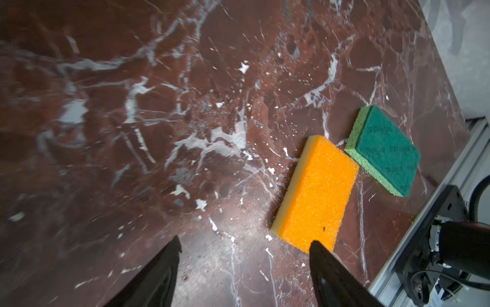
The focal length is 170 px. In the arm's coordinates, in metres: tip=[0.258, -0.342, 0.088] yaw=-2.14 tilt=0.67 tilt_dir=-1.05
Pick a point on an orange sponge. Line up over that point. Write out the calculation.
Orange sponge: pixel (310, 213)
Spot straight below the gripper: (213, 218)
Gap right in the picture: about 0.098 m
Gap up in the picture: about 0.000 m
Picture right, in the arm's axes = (cos(yaw), sin(yaw)) = (cos(-2.14), sin(-2.14)) = (-0.539, -0.842)
Picture up, in the arm's axes = (-sin(yaw), cos(yaw)) = (0.842, -0.539)
Move = gap right * picture right + gap up * picture up = 0.098 * (-0.539, -0.842) + 0.000 * (0.842, -0.539) = (-0.053, -0.083) m
Target = tip + move = (0.258, -0.342) + (-0.053, -0.083) = (0.205, -0.425) m
Distance to move = sqrt((-0.053)^2 + (-0.083)^2) = 0.098 m
Lined up before the move (within 0.02 m)? 0.098 >= 0.02, so no
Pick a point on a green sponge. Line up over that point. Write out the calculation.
Green sponge: pixel (378, 146)
Spot straight below the gripper: (213, 218)
Gap right in the picture: about 0.214 m
Gap up in the picture: about 0.074 m
Picture right, in the arm's axes = (cos(yaw), sin(yaw)) = (cos(-2.14), sin(-2.14)) = (-0.539, -0.842)
Picture up, in the arm's axes = (-sin(yaw), cos(yaw)) = (0.842, -0.539)
Move = gap right * picture right + gap up * picture up = 0.214 * (-0.539, -0.842) + 0.074 * (0.842, -0.539) = (-0.053, -0.220) m
Target = tip + move = (0.258, -0.342) + (-0.053, -0.220) = (0.205, -0.562) m
Distance to move = sqrt((-0.053)^2 + (-0.220)^2) = 0.226 m
Lined up before the move (within 0.02 m)? 0.226 >= 0.02, so no
